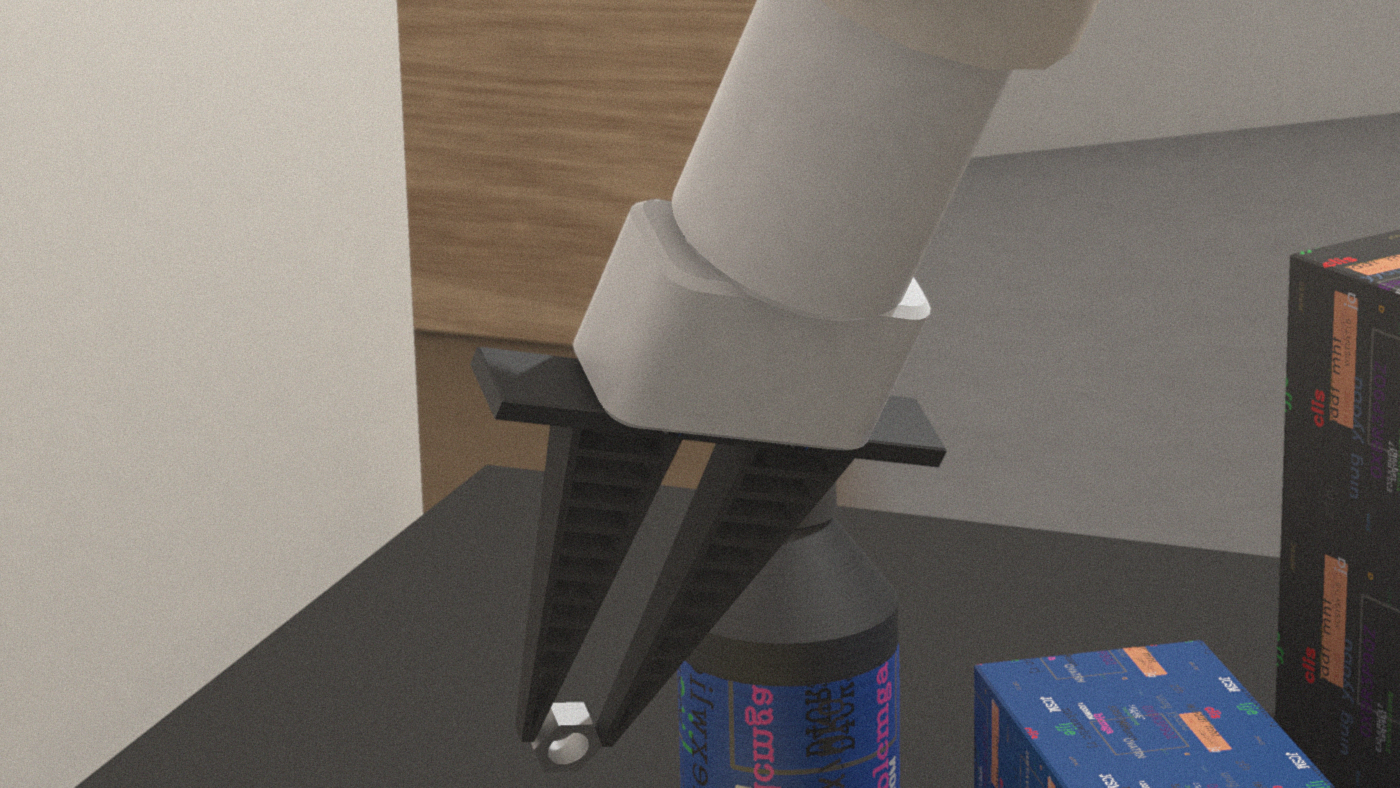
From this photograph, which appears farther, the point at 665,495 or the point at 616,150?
the point at 616,150

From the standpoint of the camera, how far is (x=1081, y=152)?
416.1 centimetres

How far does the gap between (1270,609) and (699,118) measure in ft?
7.028

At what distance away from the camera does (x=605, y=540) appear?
2.844 ft

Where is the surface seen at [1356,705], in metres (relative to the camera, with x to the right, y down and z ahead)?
(0.203, 0.096, 1.112)

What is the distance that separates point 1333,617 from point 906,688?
6.85 inches

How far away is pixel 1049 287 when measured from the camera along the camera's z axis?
3672 mm

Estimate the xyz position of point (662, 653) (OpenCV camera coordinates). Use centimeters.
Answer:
(-0.9, 6.4, 89.3)

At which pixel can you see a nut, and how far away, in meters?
(570, 747), 0.910 meters

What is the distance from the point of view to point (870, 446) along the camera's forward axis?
0.863 metres

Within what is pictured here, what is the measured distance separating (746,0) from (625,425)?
2534mm

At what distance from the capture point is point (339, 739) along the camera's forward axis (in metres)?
1.201

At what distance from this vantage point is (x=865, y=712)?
104.5 centimetres

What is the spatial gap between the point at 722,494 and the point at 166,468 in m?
0.458

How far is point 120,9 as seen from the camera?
1218 mm

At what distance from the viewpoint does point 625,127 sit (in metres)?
3.426

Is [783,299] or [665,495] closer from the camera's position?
[783,299]

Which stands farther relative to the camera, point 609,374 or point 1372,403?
point 1372,403
